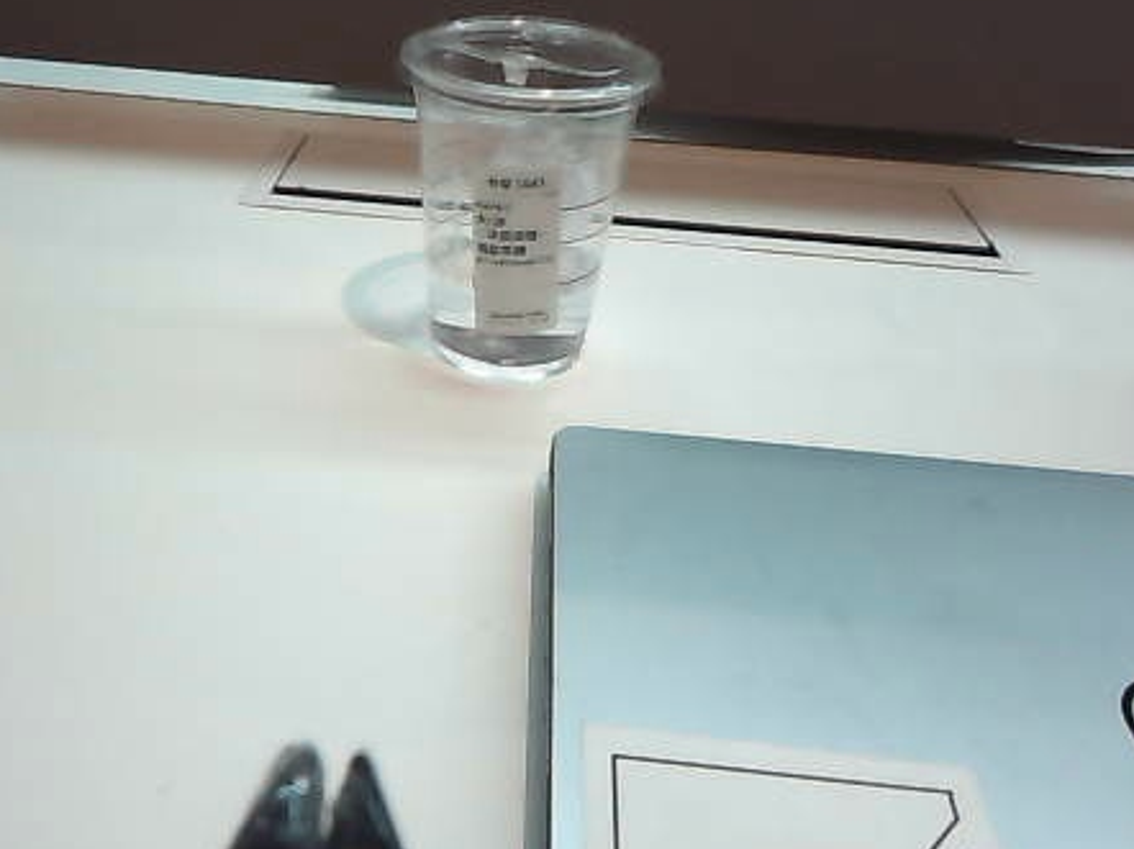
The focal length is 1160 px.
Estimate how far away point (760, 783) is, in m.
0.272
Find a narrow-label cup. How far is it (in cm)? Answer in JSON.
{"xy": [524, 193], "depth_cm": 41.5}
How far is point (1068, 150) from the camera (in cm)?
71.7
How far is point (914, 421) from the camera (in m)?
0.449
